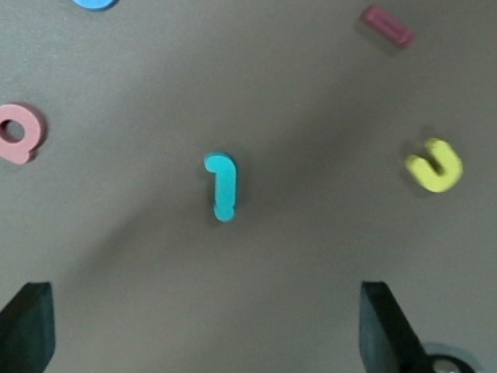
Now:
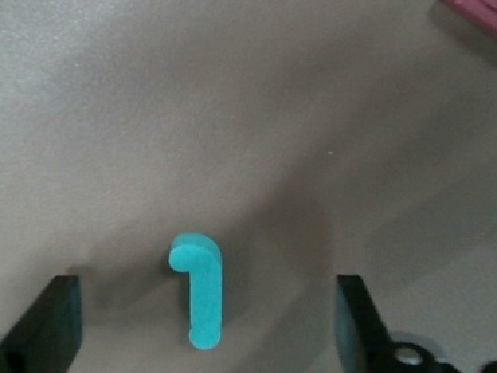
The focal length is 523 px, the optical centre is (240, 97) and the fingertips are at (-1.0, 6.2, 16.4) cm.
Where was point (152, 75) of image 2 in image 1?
[197, 56]
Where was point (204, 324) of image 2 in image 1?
[224, 205]
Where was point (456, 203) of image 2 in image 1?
[369, 137]
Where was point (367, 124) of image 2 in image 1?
[318, 88]
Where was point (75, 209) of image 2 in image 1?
[148, 136]
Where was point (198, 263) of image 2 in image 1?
[221, 168]
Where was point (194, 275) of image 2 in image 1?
[218, 175]
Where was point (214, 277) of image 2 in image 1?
[231, 175]
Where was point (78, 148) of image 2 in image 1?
[151, 98]
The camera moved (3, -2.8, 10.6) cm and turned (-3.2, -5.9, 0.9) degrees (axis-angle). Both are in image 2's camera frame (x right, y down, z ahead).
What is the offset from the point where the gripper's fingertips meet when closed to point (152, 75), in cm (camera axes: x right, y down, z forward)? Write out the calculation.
Match in image 1: (197, 56)
Lens distortion: small
Corrected for the turn = (197, 56) rotated by (3.2, 5.9, -0.9) degrees = (250, 27)
Disparity in x = 250 - 152 = 98 px
Pixels from centre = 250 - 240 = 10 px
Depth = (focal length × move right - pixels from centre × move ahead) / disparity = (523 × 3 - 10 × 10.6) / 98 = (1569 - 106) / 98 = 1463 / 98 = 14.9 cm
Right of the camera = (x - centre x) × depth / focal length = (152 - 240) × 14.9 / 523 = -2.5 cm
Down from the camera = (y - centre y) × depth / focal length = (75 - 97) × 14.9 / 523 = -0.6 cm
From the fingertips = (right, down, depth) - fingertips = (-2.5, -0.6, 14.9) - (-1.0, 6.2, 16.4) = (-1.5, -6.8, -1.5) cm
Would the fingertips close on that exact spot? no
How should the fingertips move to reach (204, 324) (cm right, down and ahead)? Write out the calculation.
Match in image 1: (224, 205)
Lens distortion: small
Corrected for the turn = (224, 205) rotated by (3.2, 5.9, -0.9) degrees = (279, 175)
Disparity in y = 175 - 324 = -149 px
Pixels from centre = 175 - 97 = 78 px
Depth = (focal length × move down - pixels from centre × move ahead) / disparity = (523 × (-2.8) - 78 × 10.6) / (-149) = (-1464.4 - 826.8) / (-149) = -2291.2 / (-149) = 15.4 cm
Right of the camera = (x - centre x) × depth / focal length = (204 - 240) × 15.4 / 523 = -1.1 cm
Down from the camera = (y - centre y) × depth / focal length = (324 - 97) × 15.4 / 523 = 6.7 cm
From the fingertips = (right, down, depth) - fingertips = (-1.1, 6.7, 15.4) - (-1.0, 6.2, 16.4) = (-0.1, 0.5, -1.0) cm
Would the fingertips close on that exact spot? yes
